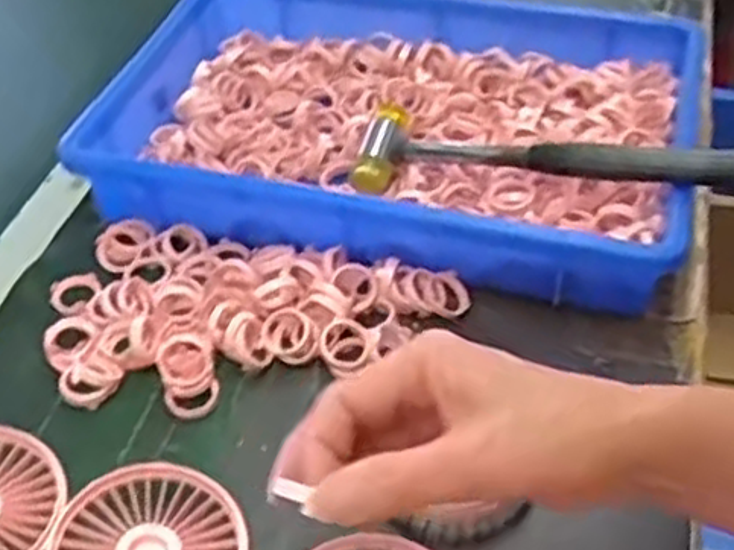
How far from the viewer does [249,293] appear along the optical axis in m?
0.542

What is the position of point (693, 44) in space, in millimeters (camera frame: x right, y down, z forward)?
(227, -160, 670)

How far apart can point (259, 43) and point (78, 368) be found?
0.318 m

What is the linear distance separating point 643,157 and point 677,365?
0.116m

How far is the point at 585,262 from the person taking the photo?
51.6 centimetres

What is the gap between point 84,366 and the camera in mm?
511

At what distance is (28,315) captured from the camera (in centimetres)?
55.6

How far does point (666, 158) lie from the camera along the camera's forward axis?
538 millimetres

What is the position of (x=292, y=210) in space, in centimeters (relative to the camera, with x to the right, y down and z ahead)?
(-4.3, -3.7, 55.4)

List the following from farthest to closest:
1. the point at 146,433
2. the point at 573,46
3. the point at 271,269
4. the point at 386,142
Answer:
the point at 573,46 → the point at 386,142 → the point at 271,269 → the point at 146,433

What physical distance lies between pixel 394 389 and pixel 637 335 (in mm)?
214

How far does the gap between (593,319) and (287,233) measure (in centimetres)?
18.4

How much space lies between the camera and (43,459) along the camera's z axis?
0.482 metres

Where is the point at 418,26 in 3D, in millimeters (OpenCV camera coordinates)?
(38, -182, 707)

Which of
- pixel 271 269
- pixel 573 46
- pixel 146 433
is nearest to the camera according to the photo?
pixel 146 433

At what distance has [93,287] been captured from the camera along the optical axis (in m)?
0.573

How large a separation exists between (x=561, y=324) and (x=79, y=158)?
30.1cm

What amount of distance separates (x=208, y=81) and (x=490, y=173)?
0.751ft

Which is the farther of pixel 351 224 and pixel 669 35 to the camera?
pixel 669 35

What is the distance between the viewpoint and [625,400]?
0.366 metres

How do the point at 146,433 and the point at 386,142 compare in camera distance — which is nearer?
the point at 146,433

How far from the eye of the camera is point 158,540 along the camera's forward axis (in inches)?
17.62

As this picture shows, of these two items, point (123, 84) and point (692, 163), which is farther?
point (123, 84)
